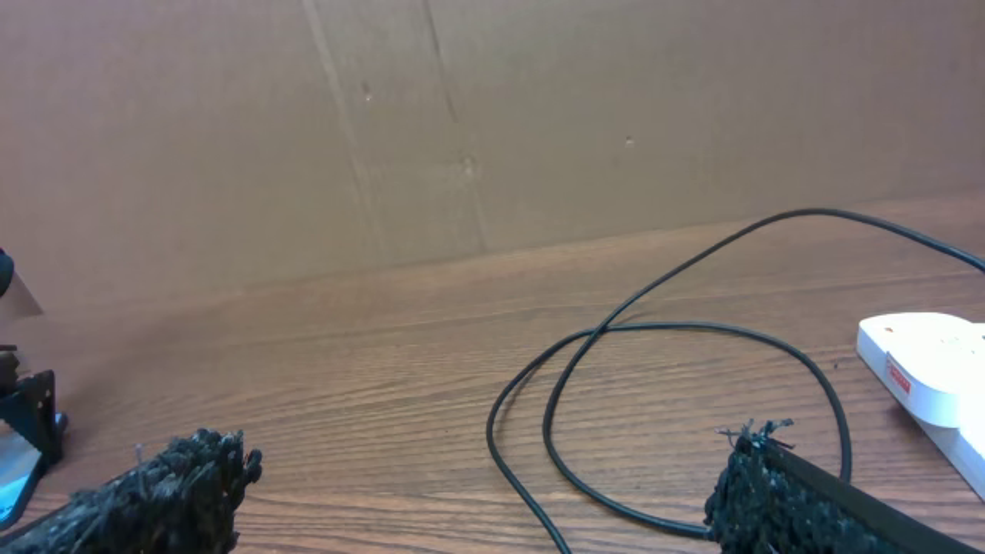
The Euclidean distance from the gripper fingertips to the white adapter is 32.2 cm.
